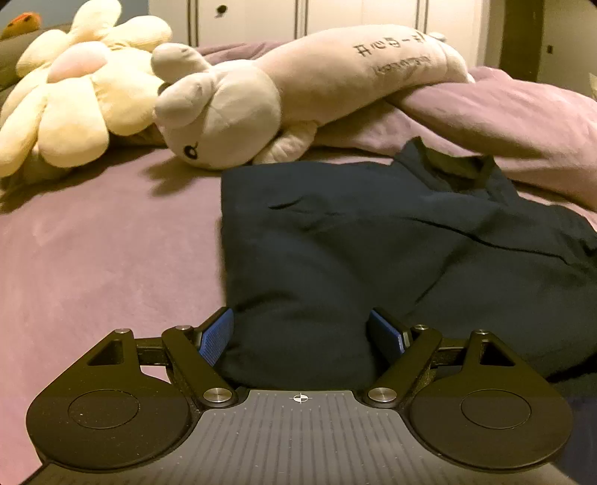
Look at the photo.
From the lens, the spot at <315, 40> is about 34.0 cm away.
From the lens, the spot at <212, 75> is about 30.6 cm away.
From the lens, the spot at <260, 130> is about 35.8 cm away.
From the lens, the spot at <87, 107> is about 34.9 cm away.
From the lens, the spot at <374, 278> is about 15.6 cm away.
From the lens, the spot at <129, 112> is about 39.6 cm away.
